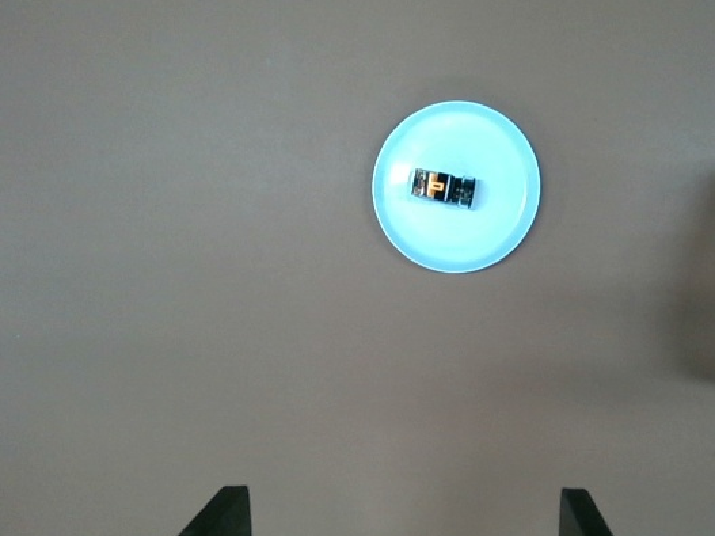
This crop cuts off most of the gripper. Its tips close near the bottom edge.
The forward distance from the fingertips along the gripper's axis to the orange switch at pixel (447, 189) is forty-one centimetres.
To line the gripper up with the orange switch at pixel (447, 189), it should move two centimetres to the right and sixteen centimetres up.
